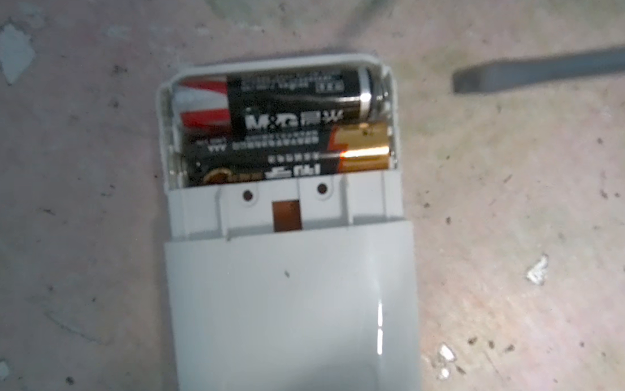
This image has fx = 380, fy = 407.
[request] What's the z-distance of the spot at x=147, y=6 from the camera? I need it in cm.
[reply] 9.4 cm or so.
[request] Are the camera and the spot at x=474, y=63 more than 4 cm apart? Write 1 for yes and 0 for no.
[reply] 1
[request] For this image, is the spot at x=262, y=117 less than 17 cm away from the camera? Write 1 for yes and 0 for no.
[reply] 1
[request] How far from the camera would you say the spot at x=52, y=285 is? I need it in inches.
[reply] Around 3.6 in.
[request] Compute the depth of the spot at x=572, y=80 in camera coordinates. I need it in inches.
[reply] 3.8 in from the camera.
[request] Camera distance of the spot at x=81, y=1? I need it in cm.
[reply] That's 9.4 cm.
